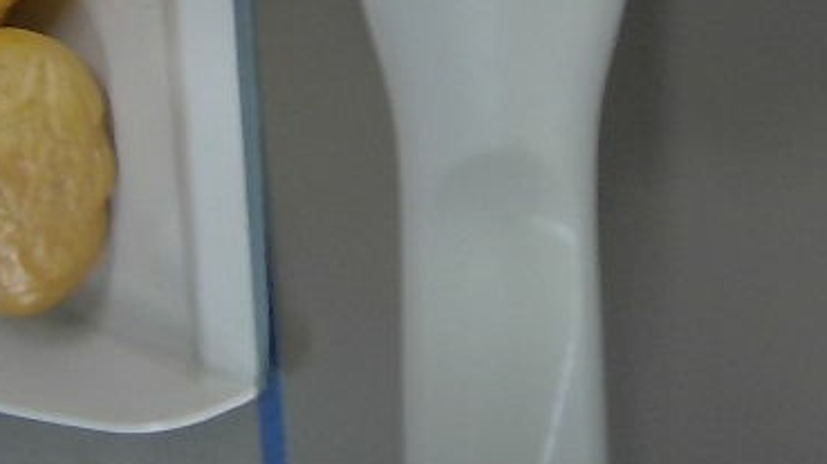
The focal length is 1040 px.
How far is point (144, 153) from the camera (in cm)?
33.5
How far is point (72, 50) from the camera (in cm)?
34.0
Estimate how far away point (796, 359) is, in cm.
24.6
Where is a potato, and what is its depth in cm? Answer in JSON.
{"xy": [5, 146], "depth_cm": 31.5}
